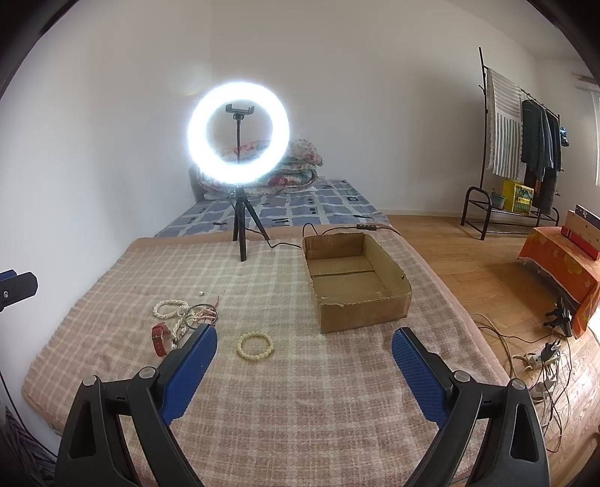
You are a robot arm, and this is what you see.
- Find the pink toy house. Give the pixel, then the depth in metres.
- I can't find the pink toy house in this picture.
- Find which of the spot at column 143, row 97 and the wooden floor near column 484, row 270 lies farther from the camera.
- the wooden floor near column 484, row 270
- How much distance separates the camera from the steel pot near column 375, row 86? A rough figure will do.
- I don't see the steel pot anywhere in the frame.
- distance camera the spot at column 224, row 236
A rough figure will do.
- about 0.76 m
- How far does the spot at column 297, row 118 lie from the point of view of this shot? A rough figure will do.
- about 1.52 m
